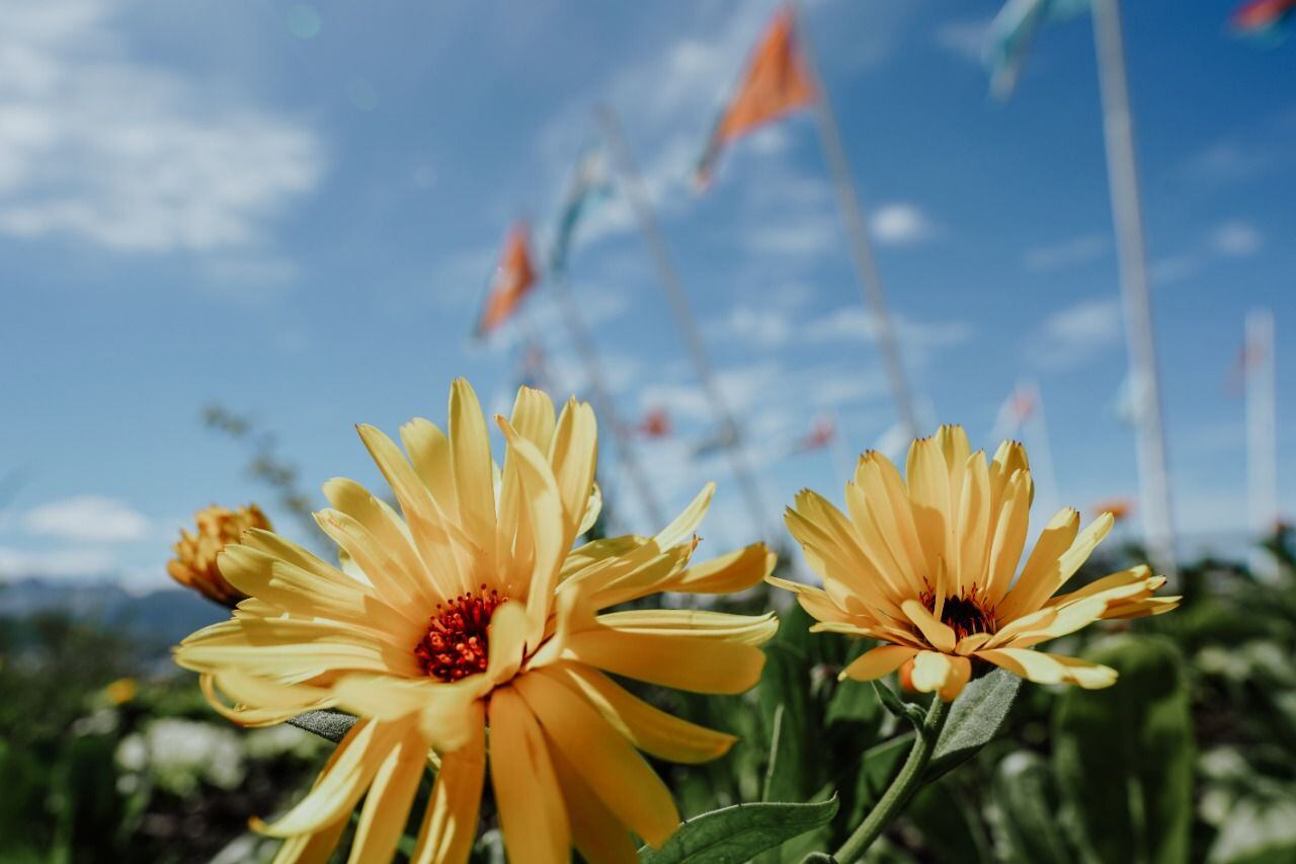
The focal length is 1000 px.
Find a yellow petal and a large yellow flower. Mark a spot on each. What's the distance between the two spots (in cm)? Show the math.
Yellow petal: pixel (542, 527), depth ≈ 12.9 cm
Large yellow flower: pixel (956, 569), depth ≈ 15.3 cm
Difference across the image ≈ 6.1 cm
Depth difference = 15.3 − 12.9 = 2.4 cm
Total distance = √(difference across the image² + depth difference²) = √(6.1² + 2.4²) = 6.6 cm
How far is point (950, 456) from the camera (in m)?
0.158
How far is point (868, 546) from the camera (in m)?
0.153
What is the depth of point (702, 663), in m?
0.123
